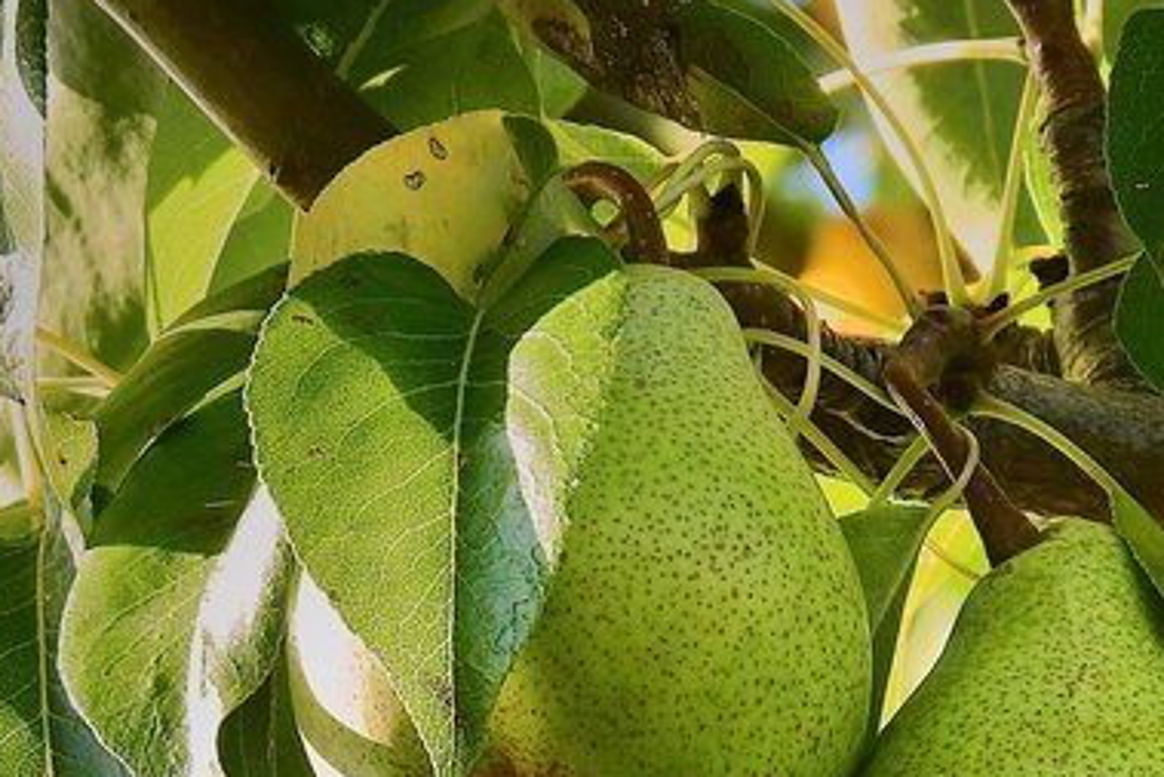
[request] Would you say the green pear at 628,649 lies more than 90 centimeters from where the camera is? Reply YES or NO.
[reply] NO
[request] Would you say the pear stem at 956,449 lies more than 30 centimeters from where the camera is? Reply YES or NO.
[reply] YES
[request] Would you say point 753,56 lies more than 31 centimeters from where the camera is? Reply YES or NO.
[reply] YES
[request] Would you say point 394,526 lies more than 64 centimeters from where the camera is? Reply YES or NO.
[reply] NO
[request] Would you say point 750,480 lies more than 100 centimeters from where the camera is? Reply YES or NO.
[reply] NO
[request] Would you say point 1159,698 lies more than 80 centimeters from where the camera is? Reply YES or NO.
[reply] NO
